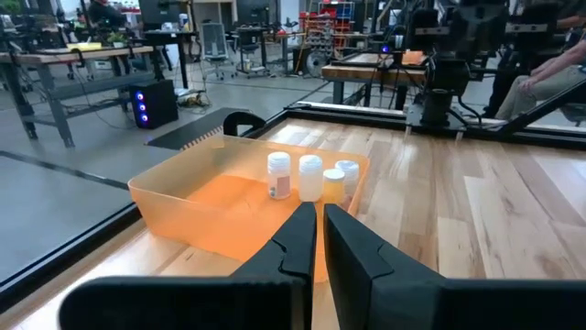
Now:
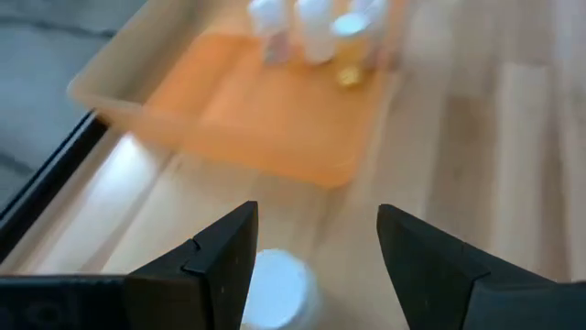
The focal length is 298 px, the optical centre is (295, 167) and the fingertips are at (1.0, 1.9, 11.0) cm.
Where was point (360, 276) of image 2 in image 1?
out of view
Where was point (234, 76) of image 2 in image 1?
[246, 200]
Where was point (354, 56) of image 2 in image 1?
[336, 197]
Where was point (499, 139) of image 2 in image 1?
[440, 261]
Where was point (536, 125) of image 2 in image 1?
[464, 255]
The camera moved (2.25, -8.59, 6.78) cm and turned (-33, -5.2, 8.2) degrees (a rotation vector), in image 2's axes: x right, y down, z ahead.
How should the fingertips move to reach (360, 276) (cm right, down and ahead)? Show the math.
Same point in image 1: out of view, so can't triangulate
Estimated depth ≈ 20.4 cm
Right of the camera = (x − centre x) × depth ÷ focal length = (360 − 295) × 20.4 ÷ 298 = 4.4 cm
Down from the camera = (y − centre y) × depth ÷ focal length = (276 − 167) × 20.4 ÷ 298 = 7.5 cm
Offset = (right, down, depth) − fingertips = (4.4, 7.5, 20.4) − (1.0, 1.9, 11.0) = (3.4, 5.6, 9.4) cm
Between the fingers? no
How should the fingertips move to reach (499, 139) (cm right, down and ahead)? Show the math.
Same point in image 1: (440, 261)
Lens distortion: small
With the camera's turn undone = (440, 261) rotated by (33, 5.2, -8.2) degrees = (477, 60)
Disparity in y = 60 − 139 = -79 px
Pixels from centre = 60 − 167 = -107 px
Depth = (focal length × move down − pixels from centre × move ahead) ÷ disparity = (298 × (-8.59) − (-107) × 6.78) ÷ (-79) = (-2559.82 − (-725.46)) ÷ (-79) = -1834.36 ÷ (-79) = 23.2 cm
Right of the camera ≈ 16.1 cm
Down from the camera ≈ -2.2 cm
Offset = (right, down, depth) − fingertips = (16.1, -2.2, 23.2) − (1.0, 1.9, 11.0) = (15.1, -4.1, 12.2) cm
Between the fingers? no
